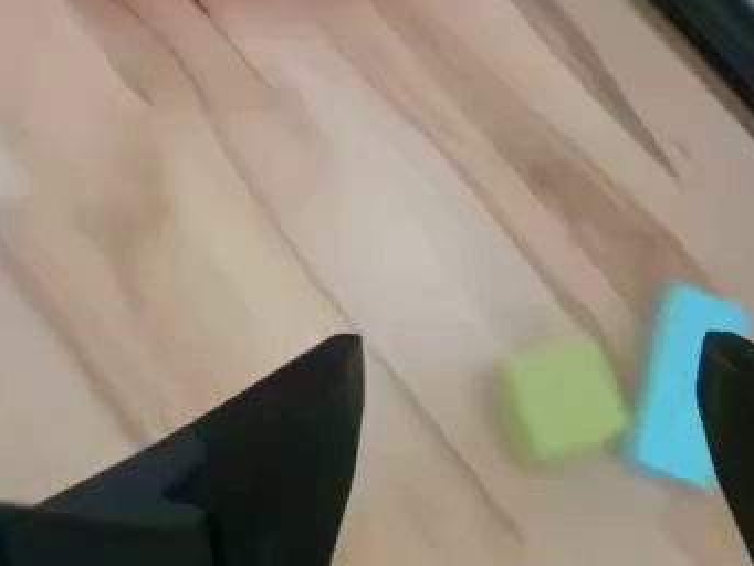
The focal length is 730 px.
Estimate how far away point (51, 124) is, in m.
0.23
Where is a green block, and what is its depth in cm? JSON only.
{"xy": [562, 405], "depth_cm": 22.1}
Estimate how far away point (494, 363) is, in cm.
23.6
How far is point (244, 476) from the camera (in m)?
0.07
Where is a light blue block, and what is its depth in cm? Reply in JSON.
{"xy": [666, 447], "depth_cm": 22.3}
